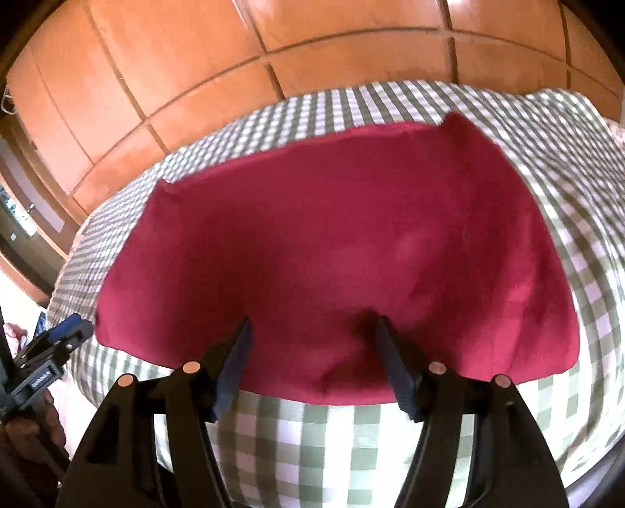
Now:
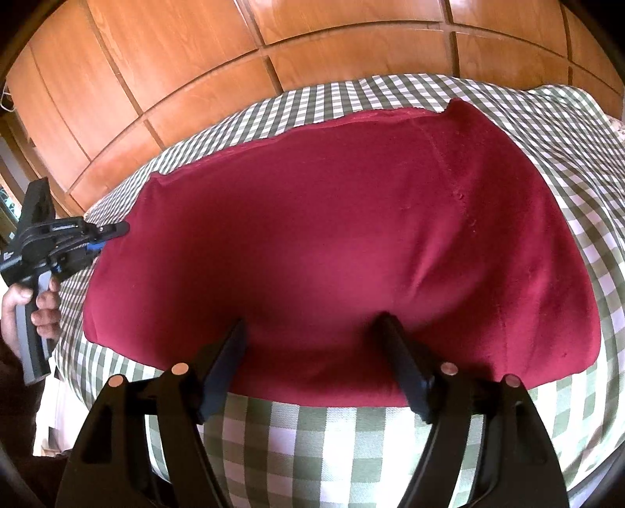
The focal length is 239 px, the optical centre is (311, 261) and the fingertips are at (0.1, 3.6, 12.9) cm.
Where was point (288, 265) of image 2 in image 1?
[291, 271]
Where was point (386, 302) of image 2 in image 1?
[381, 307]
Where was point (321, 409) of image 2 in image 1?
[323, 404]
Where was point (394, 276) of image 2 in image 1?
[389, 283]
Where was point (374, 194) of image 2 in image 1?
[371, 207]
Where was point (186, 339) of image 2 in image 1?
[196, 339]
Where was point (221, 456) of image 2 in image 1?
[234, 448]
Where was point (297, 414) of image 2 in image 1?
[302, 409]
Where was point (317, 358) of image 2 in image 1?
[321, 357]
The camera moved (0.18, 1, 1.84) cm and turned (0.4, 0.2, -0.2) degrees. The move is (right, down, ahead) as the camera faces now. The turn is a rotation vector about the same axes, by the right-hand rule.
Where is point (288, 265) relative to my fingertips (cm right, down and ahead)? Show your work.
Match in image 1: (291, 271)
Lens distortion: small
Without the rotation = (291, 271) rotated by (-0.4, -0.2, 0.2) degrees = (290, 273)
Parallax in y = 273 - 265 = 8 px, too small to triangulate
Estimated depth ≈ 14.1 cm
Right of the camera = (x - centre x) · depth / focal length = (288 - 311) · 14.1 / 239 = -1.4 cm
Down from the camera = (y - centre y) · depth / focal length = (265 - 261) · 14.1 / 239 = 0.2 cm
Offset = (right, down, depth) - fingertips = (-1.4, 0.2, 14.1) - (0.1, 3.6, 12.9) = (-1.5, -3.4, 1.2) cm
Would the fingertips close on that exact spot? no
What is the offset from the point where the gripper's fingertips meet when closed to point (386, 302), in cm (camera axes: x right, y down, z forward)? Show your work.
Match in image 1: (381, 307)
Lens distortion: too large to triangulate
Estimated depth ≈ 11.8 cm
Right of the camera ≈ 3.9 cm
Down from the camera ≈ 2.1 cm
Offset = (right, down, depth) - fingertips = (3.9, 2.1, 11.8) - (0.1, 3.6, 12.9) = (3.8, -1.5, -1.1) cm
Would the fingertips close on that exact spot? maybe
